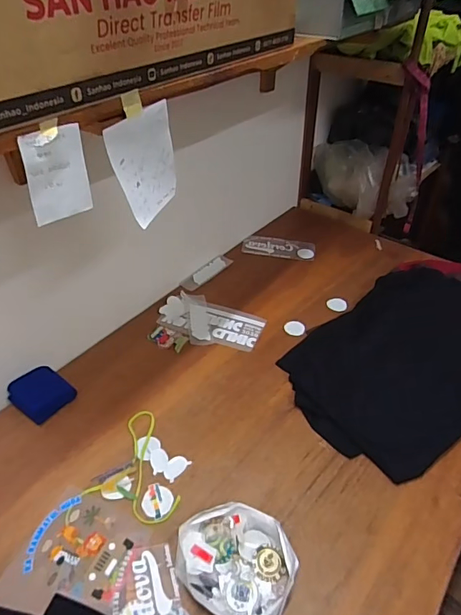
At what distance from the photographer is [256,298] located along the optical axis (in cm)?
128.8

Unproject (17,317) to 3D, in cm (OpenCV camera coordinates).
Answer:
(-47.8, 2.2, 97.7)

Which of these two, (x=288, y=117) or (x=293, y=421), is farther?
(x=288, y=117)

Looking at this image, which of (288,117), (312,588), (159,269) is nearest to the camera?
(312,588)

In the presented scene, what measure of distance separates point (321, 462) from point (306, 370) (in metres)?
0.226

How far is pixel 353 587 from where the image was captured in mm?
720

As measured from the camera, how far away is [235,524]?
0.773 metres

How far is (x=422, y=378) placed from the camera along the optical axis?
971mm

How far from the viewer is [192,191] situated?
1.305 meters

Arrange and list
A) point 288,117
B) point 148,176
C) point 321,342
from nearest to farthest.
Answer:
point 148,176
point 321,342
point 288,117

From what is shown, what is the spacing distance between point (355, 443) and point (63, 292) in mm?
759

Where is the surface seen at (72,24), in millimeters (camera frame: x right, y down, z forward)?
(-169, -302, 465)

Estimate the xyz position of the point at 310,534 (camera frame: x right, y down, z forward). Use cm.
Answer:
(14.2, 40.4, 77.5)

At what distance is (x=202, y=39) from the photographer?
61.7 centimetres

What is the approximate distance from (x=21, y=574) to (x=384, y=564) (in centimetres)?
61.4

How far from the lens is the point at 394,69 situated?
125.4cm

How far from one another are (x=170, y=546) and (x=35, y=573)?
0.226 meters

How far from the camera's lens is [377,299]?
1.181 metres

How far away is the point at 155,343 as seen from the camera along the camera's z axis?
1.148 metres

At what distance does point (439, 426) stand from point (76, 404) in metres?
0.801

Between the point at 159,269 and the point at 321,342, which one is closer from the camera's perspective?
the point at 321,342

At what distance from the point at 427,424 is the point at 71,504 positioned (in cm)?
73.7

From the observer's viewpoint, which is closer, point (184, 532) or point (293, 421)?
point (184, 532)
